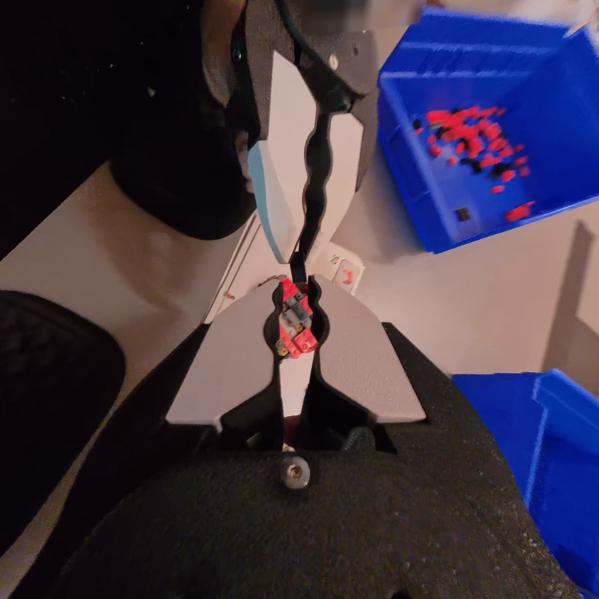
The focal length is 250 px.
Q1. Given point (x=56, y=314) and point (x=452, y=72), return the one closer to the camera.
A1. point (x=56, y=314)

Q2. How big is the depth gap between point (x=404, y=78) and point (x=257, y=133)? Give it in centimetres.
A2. 16.7 cm

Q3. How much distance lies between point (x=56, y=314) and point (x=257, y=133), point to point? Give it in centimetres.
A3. 19.4 cm

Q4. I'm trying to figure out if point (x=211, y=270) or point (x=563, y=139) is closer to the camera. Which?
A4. point (x=211, y=270)

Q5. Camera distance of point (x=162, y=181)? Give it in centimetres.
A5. 21.5 cm

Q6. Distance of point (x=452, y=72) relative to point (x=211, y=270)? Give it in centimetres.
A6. 36.5 cm

